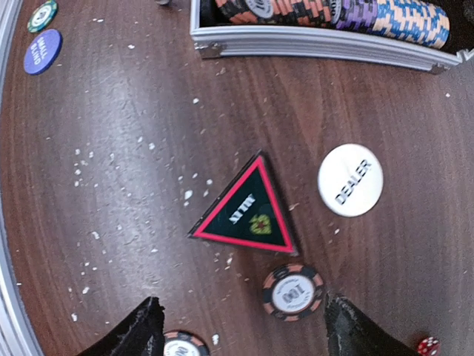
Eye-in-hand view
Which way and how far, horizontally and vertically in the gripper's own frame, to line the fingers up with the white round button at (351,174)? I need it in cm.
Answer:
right: 7.0 centimeters / up: 2.6 centimeters
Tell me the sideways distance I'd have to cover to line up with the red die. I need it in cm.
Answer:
right: 16.2 centimeters
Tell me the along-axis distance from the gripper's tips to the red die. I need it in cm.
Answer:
about 0.6 centimeters
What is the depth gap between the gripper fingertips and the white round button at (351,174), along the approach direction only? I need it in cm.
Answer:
about 7.9 centimeters
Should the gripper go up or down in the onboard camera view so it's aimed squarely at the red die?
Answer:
down
